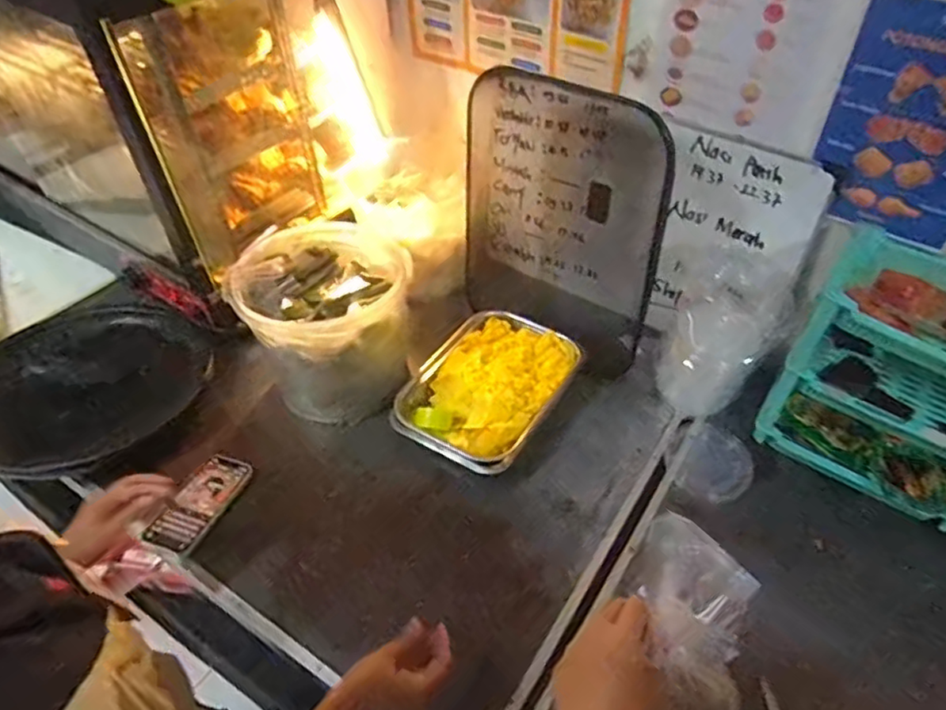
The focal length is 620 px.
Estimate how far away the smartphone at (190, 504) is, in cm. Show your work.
Edge pixels: (238, 459), (160, 548)
Real size across the view ~ 16.3 cm
Size in the image = sqrt((238 - 160)**2 + (548 - 459)**2) = 118 px
Distance = focal length * real size / size in the image = 620 * 16.3 / 118 = 85.6 cm
